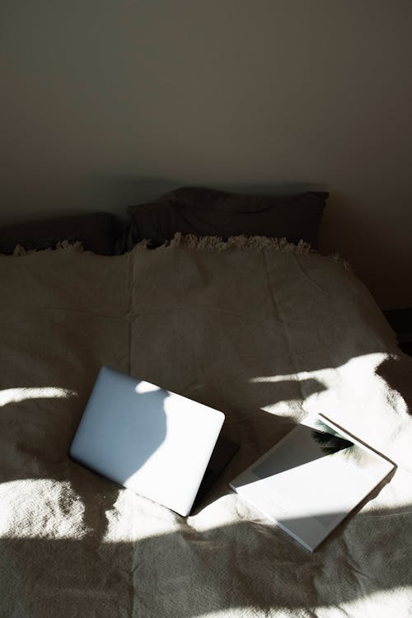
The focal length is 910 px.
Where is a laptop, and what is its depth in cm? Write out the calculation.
Location: (152, 441)
Edge pixels: (86, 408), (219, 472)
Span in pixels = sqrt((219 - 86)^2 + (472 - 408)^2) = 148 px
Physical span: about 31.8 cm
Depth = focal length * physical span / span in pixels = 910 * 31.8 / 148 = 195.5 cm
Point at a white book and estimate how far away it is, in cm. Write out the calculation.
Location: (312, 480)
Edge pixels: (250, 502), (381, 456)
Span in pixels = sqrt((381 - 250)^2 + (502 - 456)^2) = 139 px
Physical span: about 30.0 cm
Depth = focal length * physical span / span in pixels = 910 * 30.0 / 139 = 196.4 cm
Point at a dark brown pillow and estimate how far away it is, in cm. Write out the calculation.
Location: (228, 215)
Edge pixels: (131, 217), (322, 213)
Span in pixels = sqrt((322 - 131)^2 + (217 - 213)^2) = 191 px
Physical span: about 53.3 cm
Depth = focal length * physical span / span in pixels = 910 * 53.3 / 191 = 253.9 cm
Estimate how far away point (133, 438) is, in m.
1.972
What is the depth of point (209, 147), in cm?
257.7
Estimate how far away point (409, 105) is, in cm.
260.8
